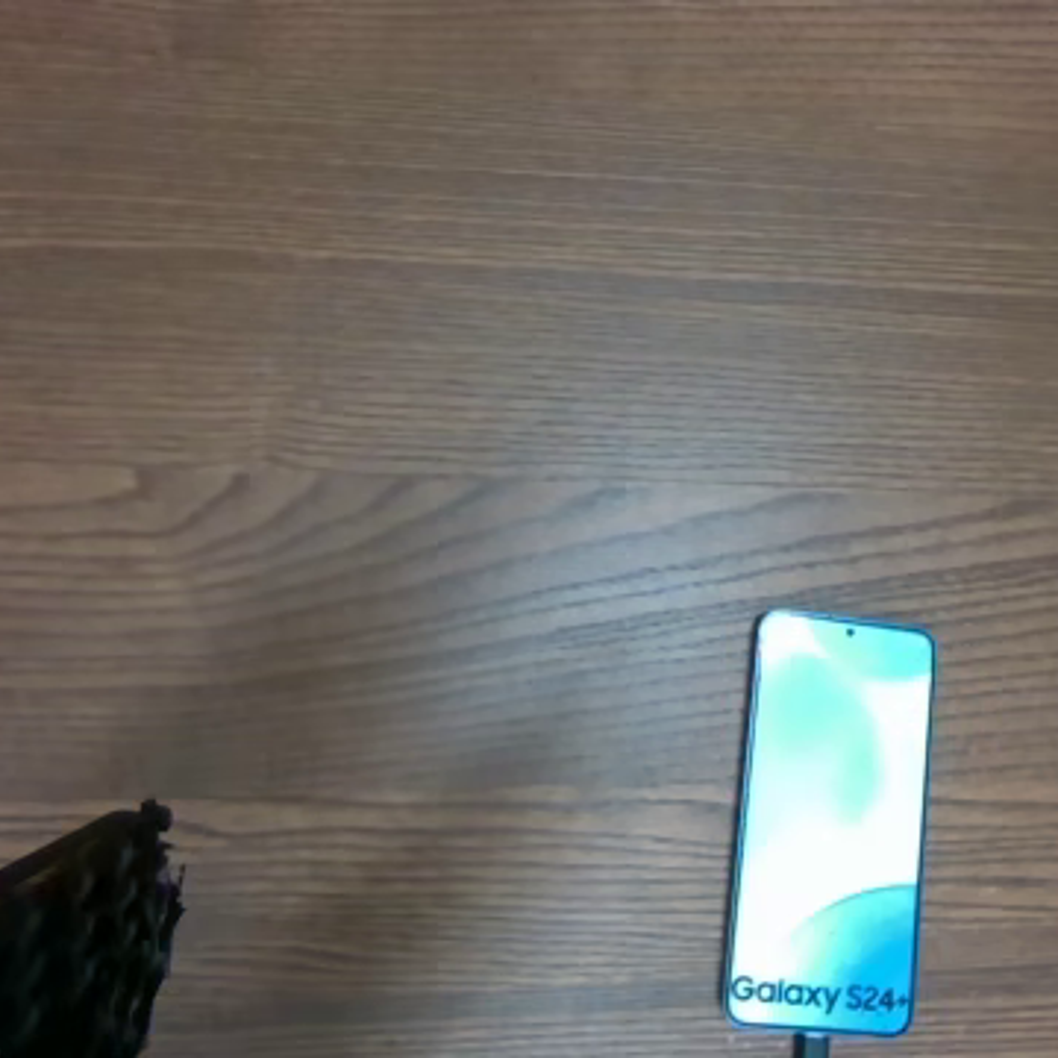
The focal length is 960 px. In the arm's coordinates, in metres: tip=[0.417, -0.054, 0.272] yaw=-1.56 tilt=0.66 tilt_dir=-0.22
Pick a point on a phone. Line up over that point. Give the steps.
Phone: at (833, 824)
Spot straight below the gripper: (497, 747)
Offset right in the image ≈ 0.132 m
Offset up in the image ≈ -0.028 m
Image right, in the arm's axes = (cos(yaw), sin(yaw)) = (cos(-1.56), sin(-1.56)) = (0.011, -1.000)
Image up, in the arm's axes = (-sin(yaw), cos(yaw)) = (1.000, 0.011)
Move = offset right · image right + offset up · image up = 0.132 · (0.011, -1.000) + (-0.028) · (1.000, 0.011) = (-0.027, -0.132) m
Target = tip + move = (0.417, -0.054) + (-0.027, -0.132) = (0.390, -0.186) m
Length of the move = √((-0.027)² + (-0.132)²) = 0.135 m
Lined up before moving (within 0.02 m)? 0.135 ≥ 0.02, so no
